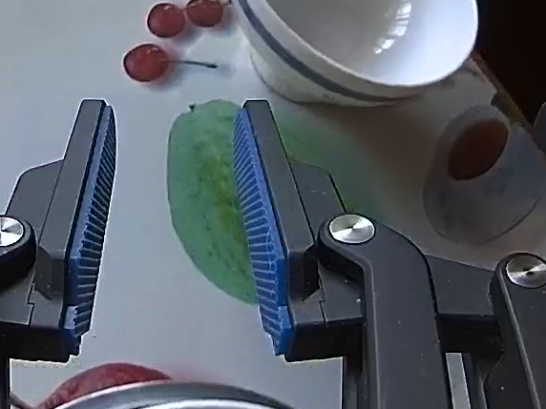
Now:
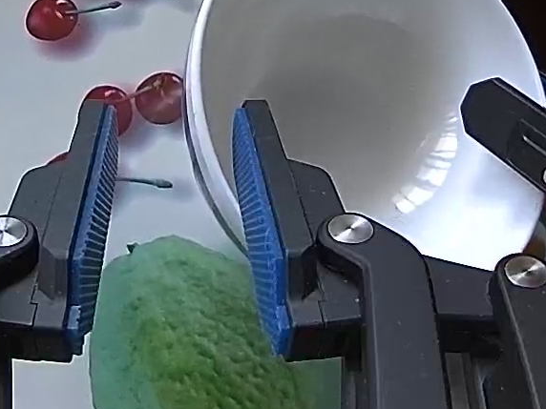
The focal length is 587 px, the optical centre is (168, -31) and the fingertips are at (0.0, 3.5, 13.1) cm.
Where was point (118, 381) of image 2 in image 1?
[190, 205]
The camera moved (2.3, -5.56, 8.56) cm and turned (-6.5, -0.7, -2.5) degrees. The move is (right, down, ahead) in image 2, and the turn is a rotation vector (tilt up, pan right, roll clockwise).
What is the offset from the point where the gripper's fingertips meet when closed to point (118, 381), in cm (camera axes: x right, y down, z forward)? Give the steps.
Same point in image 1: (190, 205)
Lens distortion: too large to triangulate
Depth by eye ~ 14.5 cm
Right of the camera ~ -1.5 cm
Down from the camera ~ 12.5 cm
From the fingertips = (right, down, depth) - fingertips = (-1.5, 12.5, 14.5) - (0.0, 3.5, 13.1) = (-1.5, 9.0, 1.4) cm
Between the fingers? no
